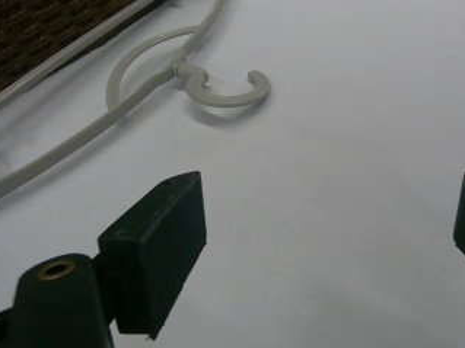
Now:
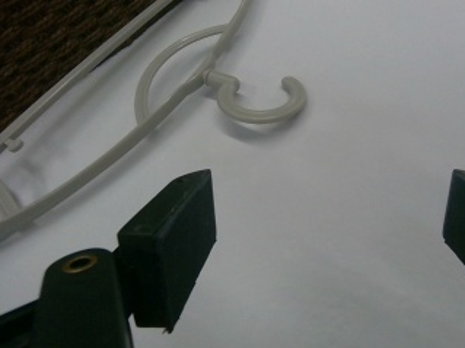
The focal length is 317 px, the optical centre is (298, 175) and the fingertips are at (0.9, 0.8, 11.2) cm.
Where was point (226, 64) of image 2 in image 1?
[196, 60]
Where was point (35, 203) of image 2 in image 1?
out of view
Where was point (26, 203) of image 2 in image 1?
out of view
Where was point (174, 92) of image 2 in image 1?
[144, 82]
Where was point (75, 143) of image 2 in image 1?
[43, 131]
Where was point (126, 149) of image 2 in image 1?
[95, 133]
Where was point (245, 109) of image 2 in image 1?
[213, 95]
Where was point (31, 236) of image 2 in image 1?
out of view
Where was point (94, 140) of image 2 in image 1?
[63, 127]
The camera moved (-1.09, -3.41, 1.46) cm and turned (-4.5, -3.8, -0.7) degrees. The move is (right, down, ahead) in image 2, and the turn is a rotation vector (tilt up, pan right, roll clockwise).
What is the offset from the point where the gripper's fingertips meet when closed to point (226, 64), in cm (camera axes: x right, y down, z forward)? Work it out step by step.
Same point in image 1: (196, 60)
Lens distortion: small
Without the rotation = (196, 60) rotated by (4.5, 3.8, 0.7) degrees = (217, 32)
Shift in y = 32 - 64 = -32 px
Pixels from centre = 32 - 175 = -143 px
Depth = (focal length * move down - pixels from centre * move ahead) / shift = (317 * (-3.41) - (-143) * 1.46) / (-32) = (-1080.97 - (-208.78)) / (-32) = -872.19 / (-32) = 27.3 cm
Right of the camera = (x - centre x) * depth / focal length = (226 - 298) * 27.3 / 317 = -6.2 cm
Down from the camera = (y - centre y) * depth / focal length = (64 - 175) * 27.3 / 317 = -9.6 cm
Offset = (right, down, depth) - fingertips = (-6.2, -9.6, 27.3) - (0.9, 0.8, 11.2) = (-7.1, -10.4, 16.1) cm
Between the fingers? no
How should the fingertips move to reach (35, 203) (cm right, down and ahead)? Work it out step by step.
Same point in image 1: out of view, so can't triangulate
Depth by eye: about 22.2 cm
Right of the camera: about -18.6 cm
Down from the camera: about 2.0 cm
Offset = (right, down, depth) - fingertips = (-18.6, 2.0, 22.2) - (0.9, 0.8, 11.2) = (-19.5, 1.2, 11.0) cm
Between the fingers? no
